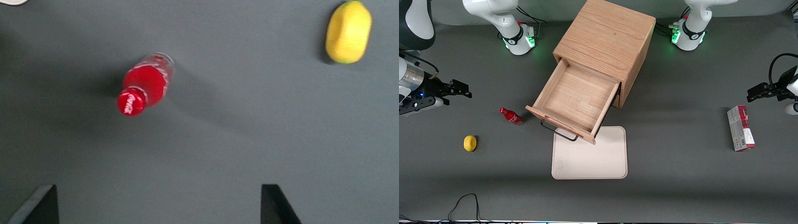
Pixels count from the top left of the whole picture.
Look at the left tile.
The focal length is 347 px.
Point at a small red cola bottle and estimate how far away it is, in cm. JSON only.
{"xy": [145, 85], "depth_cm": 37.5}
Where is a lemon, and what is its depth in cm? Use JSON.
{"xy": [348, 30], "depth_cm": 44.6}
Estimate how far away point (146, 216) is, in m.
0.585
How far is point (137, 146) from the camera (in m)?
0.561
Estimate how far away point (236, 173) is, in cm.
55.4
